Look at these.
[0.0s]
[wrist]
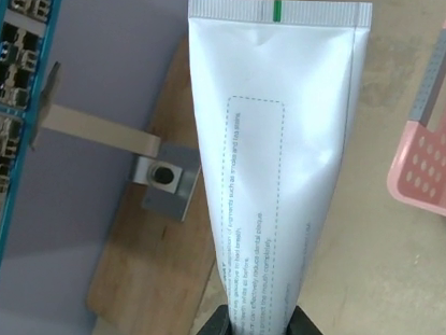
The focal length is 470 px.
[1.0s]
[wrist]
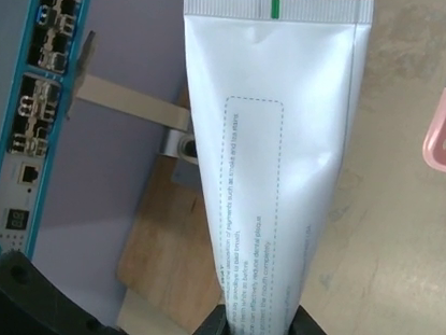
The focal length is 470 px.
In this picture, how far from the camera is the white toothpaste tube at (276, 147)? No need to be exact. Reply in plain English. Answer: It's roughly 12 centimetres from the lens.
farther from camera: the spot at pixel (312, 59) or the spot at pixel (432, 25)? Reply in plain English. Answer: The spot at pixel (432, 25) is further.
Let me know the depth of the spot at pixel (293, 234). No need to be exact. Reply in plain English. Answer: The depth is 12 centimetres.
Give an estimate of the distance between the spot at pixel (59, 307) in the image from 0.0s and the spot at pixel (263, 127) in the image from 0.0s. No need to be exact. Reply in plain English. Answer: 67 centimetres
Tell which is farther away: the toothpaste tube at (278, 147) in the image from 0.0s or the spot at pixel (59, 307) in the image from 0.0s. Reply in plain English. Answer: The spot at pixel (59, 307) in the image from 0.0s lies farther out.
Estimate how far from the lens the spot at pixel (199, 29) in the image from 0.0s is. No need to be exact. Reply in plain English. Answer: 12 centimetres or so.
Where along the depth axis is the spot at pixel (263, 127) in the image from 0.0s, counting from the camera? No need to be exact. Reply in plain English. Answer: The camera is 12 centimetres from the spot at pixel (263, 127) in the image from 0.0s.
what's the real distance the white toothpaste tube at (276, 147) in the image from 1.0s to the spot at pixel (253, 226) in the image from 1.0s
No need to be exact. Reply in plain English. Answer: Around 2 centimetres.
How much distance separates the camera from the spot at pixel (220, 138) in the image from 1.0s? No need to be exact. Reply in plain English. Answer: About 12 centimetres from the camera.
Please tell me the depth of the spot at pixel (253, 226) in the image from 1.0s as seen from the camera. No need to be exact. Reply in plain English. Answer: I'd estimate 12 centimetres.
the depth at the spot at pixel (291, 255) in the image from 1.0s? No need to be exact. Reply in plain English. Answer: I'd say 12 centimetres.
